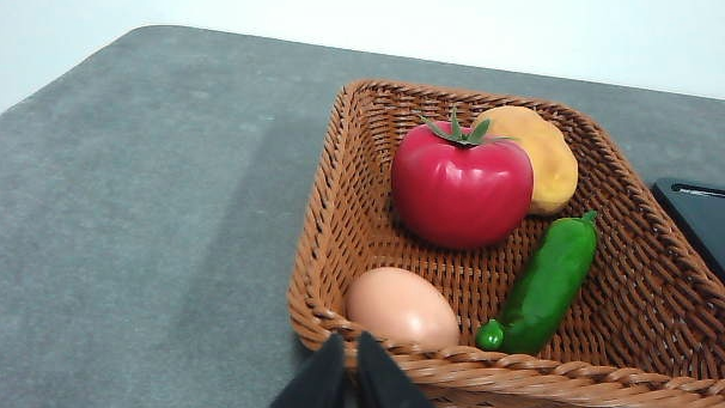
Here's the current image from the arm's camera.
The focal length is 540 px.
1. The orange-yellow fruit @ (x=546, y=152) right or left of gripper?
Right.
2. Which way along the image's horizontal axis does the green cucumber need to go to meet the brown egg? Reply with left or right.
Left.
3. Which sideways direction should the gripper take to line up with the glossy red tomato @ (x=462, y=183)?
Right.
4. in the picture, is the brown wicker basket @ (x=354, y=133) down or up relative to the brown egg?
Up.
